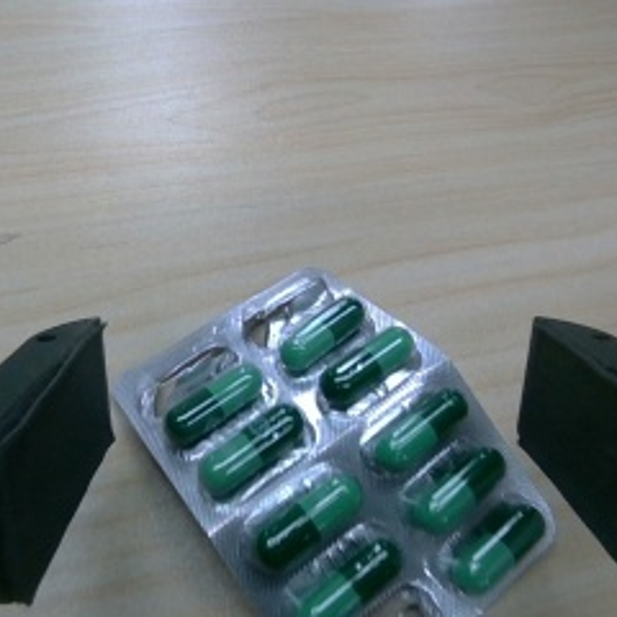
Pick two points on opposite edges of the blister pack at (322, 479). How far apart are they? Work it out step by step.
Physical size ≈ 5.6 cm
Edge pixels: (218, 549), (467, 384)
Apparent size = sqrt((467 - 218)^2 + (549 - 384)^2) = 299 px
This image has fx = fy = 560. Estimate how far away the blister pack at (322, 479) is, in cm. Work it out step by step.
Depth = focal length * physical size / apparent size = 560 * 5.6 / 299 = 10.5 cm
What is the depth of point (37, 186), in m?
0.15
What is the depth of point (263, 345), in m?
0.12
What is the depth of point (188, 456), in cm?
10.3
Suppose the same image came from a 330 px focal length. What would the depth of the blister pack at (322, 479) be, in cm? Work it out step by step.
Depth = focal length * physical size / apparent size = 330 * 5.6 / 299 = 6.2 cm
